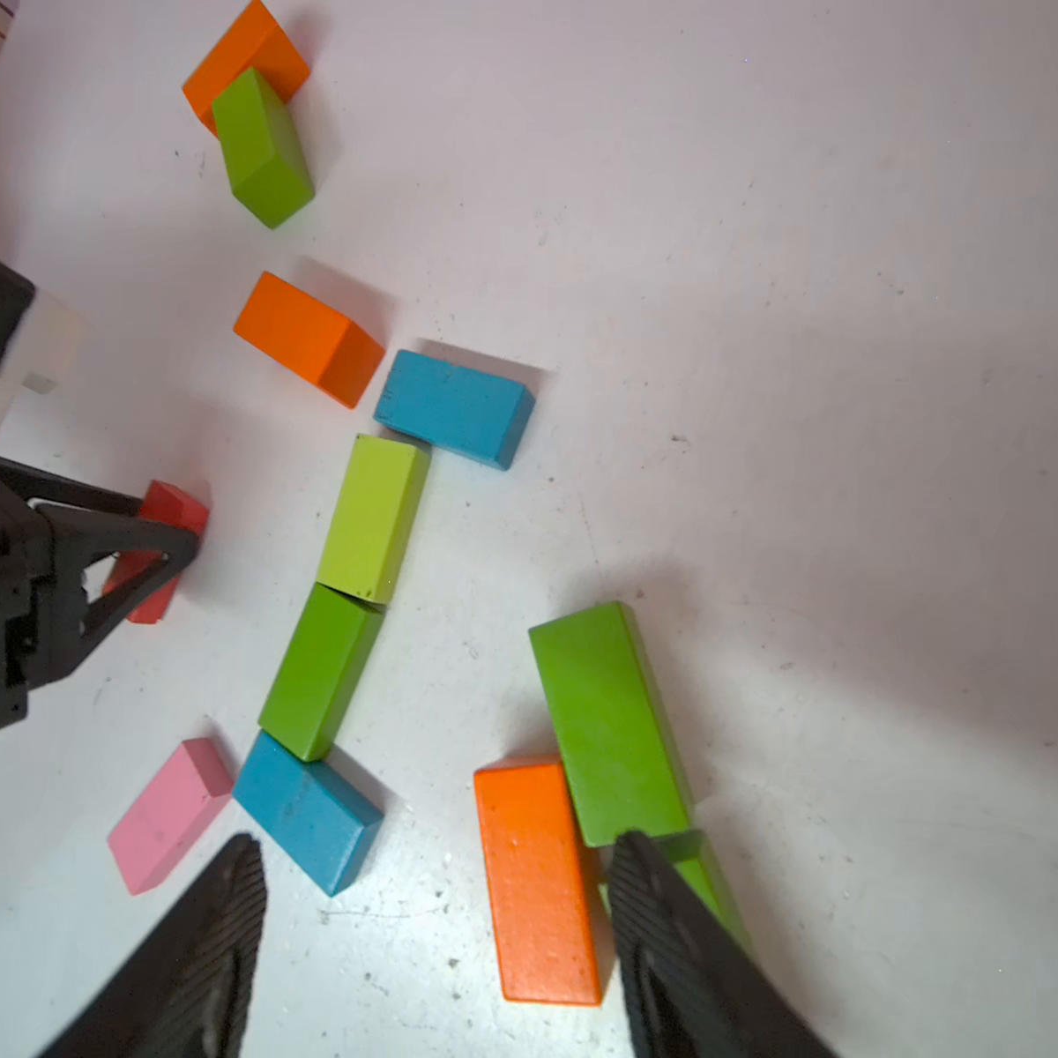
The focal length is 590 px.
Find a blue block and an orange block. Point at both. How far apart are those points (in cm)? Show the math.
Blue block: pixel (463, 409), depth ~ 22.7 cm
Orange block: pixel (539, 872), depth ~ 17.2 cm
Offset across the image ~ 13.7 cm
Depth offset = 22.7 - 17.2 = 5.5 cm
Total distance = sqrt(offset across the image**2 + depth offset**2) = sqrt(13.7**2 + 5.5**2) = 14.8 cm
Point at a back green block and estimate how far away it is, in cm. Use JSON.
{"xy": [251, 115], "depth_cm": 28.8}
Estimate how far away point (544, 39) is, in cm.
26.0
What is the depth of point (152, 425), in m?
0.326
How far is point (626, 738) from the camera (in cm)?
16.9
